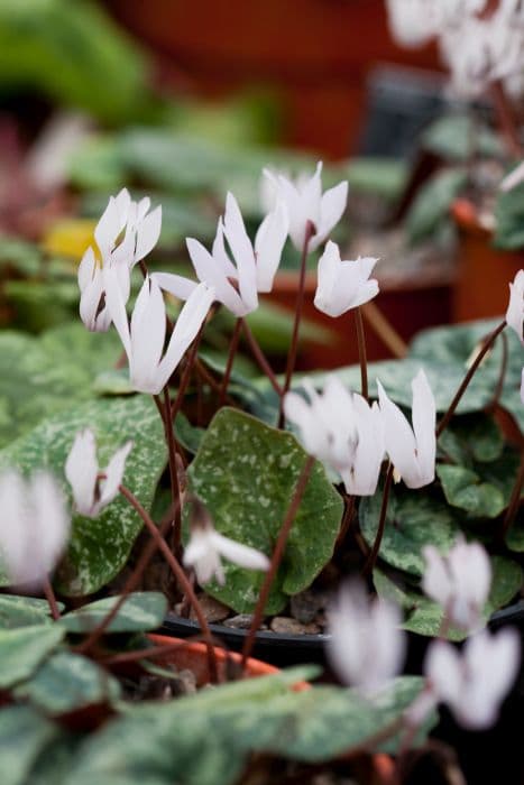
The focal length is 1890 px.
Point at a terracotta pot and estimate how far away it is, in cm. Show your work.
Position in the image: (342, 331)
Edge pixels: (270, 299), (450, 306)
Apparent span = sqrt((450 - 270)^2 + (306 - 299)^2) = 180 px
Actual span ≈ 9.6 cm
Distance from the camera = focal length * actual span / apparent span = 1890 * 9.6 / 180 = 100.8 cm
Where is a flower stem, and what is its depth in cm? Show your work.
Position in the image: (276, 559)
Edge pixels: (242, 666), (310, 455)
Apparent span = sqrt((310 - 242)^2 + (666 - 455)^2) = 222 px
Actual span ≈ 6.2 cm
Distance from the camera = focal length * actual span / apparent span = 1890 * 6.2 / 222 = 52.8 cm
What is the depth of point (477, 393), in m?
0.69
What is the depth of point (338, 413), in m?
0.50
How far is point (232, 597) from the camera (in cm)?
61.1
